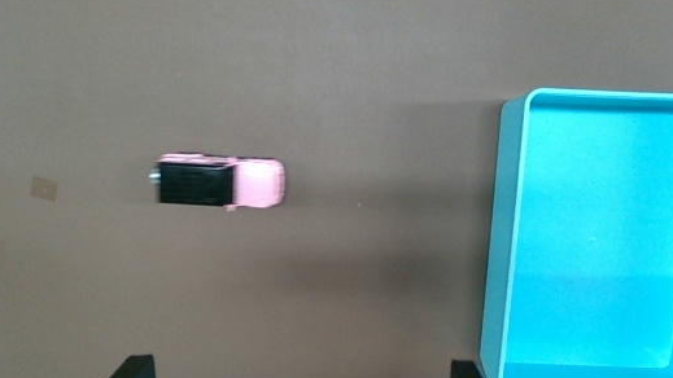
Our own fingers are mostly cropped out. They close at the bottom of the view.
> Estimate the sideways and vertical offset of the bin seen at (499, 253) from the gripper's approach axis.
Go 17.5 centimetres to the right and 4.4 centimetres down.
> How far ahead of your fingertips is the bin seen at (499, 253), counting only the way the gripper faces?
33.9 centimetres.
